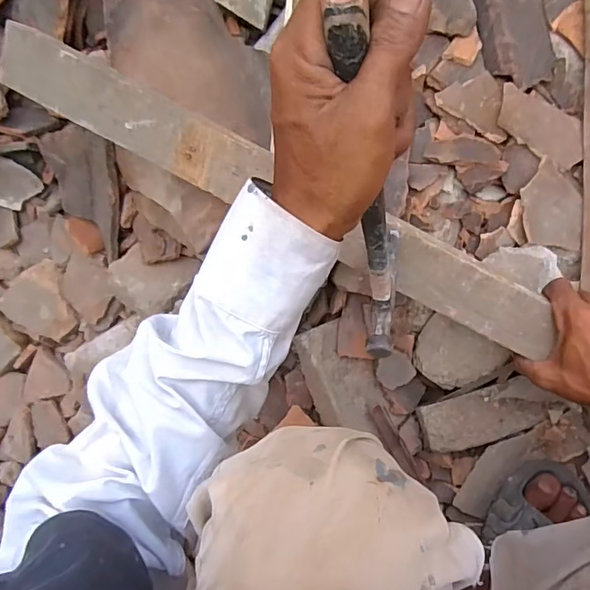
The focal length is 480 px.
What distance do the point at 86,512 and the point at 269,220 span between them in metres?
0.186

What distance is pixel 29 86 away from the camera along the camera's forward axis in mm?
520

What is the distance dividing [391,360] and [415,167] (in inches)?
9.18

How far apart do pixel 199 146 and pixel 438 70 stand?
0.304 m

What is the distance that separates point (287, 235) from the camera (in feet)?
0.833

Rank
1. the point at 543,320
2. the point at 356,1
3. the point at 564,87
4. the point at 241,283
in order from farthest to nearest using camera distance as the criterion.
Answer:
1. the point at 564,87
2. the point at 543,320
3. the point at 241,283
4. the point at 356,1

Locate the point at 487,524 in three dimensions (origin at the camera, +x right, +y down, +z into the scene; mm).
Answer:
(239, 283, 539)

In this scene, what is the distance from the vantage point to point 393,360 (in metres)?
0.556

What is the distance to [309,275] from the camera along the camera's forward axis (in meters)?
0.266

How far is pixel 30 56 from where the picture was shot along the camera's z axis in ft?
1.655

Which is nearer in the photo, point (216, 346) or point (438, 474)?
point (216, 346)

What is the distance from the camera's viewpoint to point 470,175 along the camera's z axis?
54.6 cm

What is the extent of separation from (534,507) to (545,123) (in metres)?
0.436

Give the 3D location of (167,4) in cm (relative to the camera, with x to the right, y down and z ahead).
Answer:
(-13.9, -33.1, 61.0)

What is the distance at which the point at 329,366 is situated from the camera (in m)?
0.564

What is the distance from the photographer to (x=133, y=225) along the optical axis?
2.303ft

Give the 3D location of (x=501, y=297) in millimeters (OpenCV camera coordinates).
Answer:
(195, 3, 428)

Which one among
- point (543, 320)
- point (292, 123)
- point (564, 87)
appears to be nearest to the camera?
point (292, 123)

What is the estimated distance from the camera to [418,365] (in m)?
0.556

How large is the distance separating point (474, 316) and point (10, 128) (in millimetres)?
714

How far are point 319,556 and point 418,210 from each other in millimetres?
470

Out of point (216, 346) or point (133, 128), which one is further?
point (133, 128)
